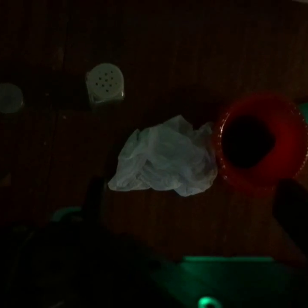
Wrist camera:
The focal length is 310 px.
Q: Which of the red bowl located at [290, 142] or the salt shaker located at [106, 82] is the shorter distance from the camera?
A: the salt shaker
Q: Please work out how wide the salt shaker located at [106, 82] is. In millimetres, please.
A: around 44 mm
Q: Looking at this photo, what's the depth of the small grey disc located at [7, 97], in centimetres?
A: around 43.8 cm
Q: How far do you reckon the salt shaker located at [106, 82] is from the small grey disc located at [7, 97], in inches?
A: around 6.5 in
